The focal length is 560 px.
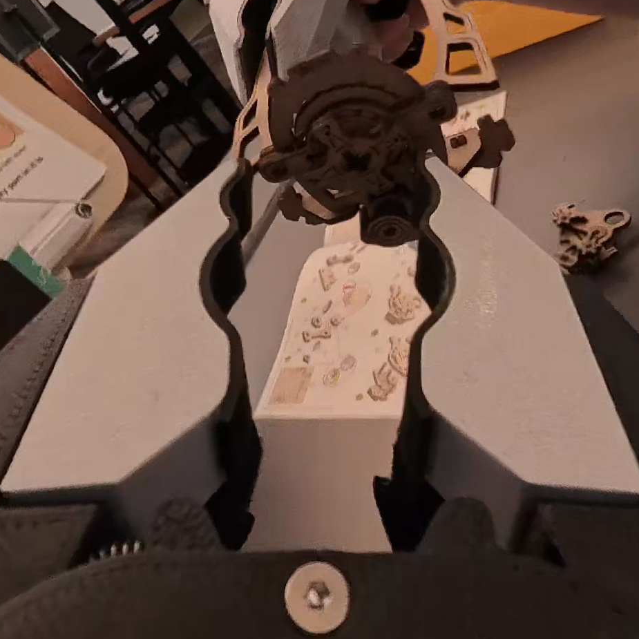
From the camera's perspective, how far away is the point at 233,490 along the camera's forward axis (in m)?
0.338

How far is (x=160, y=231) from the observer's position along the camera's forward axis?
104 millimetres

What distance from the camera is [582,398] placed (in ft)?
0.246

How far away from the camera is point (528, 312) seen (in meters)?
0.086

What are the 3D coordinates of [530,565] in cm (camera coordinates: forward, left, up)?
(5.7, -2.0, -2.2)

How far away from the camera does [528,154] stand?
1.251 feet

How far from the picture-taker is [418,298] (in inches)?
13.70

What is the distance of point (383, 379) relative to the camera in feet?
1.081

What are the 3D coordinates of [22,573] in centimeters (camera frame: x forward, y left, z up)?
(6.3, 2.9, -2.4)

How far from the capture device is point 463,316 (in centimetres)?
8.6

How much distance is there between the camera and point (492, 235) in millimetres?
101

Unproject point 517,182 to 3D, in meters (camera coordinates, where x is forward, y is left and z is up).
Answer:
(0.370, -0.138, 0.098)
